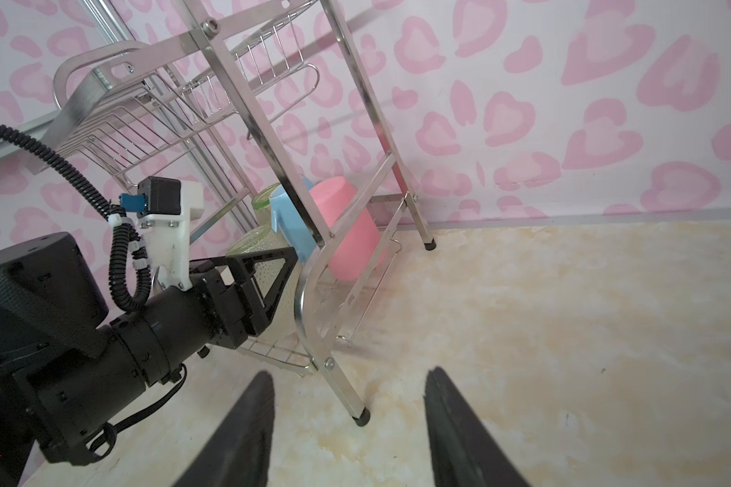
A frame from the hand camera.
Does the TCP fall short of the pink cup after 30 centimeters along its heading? No
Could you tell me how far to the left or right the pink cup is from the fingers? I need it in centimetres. left 0.9
